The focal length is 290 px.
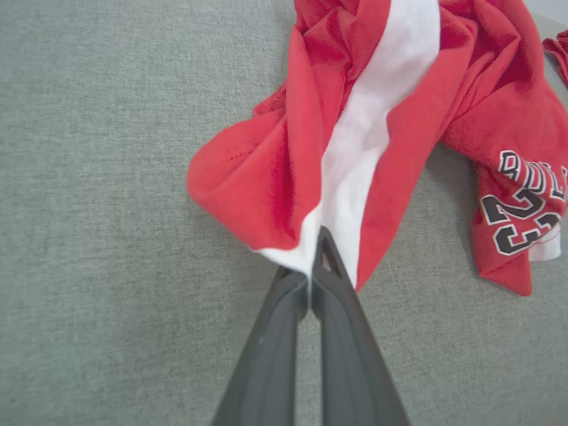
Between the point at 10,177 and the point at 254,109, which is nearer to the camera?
the point at 10,177

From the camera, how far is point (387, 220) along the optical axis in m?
0.102

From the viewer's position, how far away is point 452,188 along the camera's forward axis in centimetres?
16.1

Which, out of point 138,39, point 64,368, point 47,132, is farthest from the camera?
point 138,39

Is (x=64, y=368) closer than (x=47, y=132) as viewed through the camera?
Yes

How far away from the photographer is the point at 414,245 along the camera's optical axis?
142mm

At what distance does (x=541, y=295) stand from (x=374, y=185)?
14.2 centimetres

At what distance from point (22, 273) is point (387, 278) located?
144 mm

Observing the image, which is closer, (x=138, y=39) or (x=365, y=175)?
(x=365, y=175)

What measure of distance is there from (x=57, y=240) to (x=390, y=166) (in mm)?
127

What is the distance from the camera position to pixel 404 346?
0.126 metres

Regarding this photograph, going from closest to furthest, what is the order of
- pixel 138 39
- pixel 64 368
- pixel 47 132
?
pixel 64 368 < pixel 47 132 < pixel 138 39

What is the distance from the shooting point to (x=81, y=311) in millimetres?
105

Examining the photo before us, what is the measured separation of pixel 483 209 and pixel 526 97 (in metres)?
0.060

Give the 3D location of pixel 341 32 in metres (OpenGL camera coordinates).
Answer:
(0.024, 0.079, -0.120)

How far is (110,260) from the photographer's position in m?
0.112

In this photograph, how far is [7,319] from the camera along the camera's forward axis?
99 mm

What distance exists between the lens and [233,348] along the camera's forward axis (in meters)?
0.110

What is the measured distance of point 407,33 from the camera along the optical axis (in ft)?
0.361

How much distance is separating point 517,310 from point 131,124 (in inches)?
8.65

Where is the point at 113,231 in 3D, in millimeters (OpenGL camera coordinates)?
(-66, -7, -115)

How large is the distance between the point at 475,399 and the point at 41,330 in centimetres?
18.1

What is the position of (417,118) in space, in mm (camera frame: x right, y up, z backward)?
(52, 38, -109)
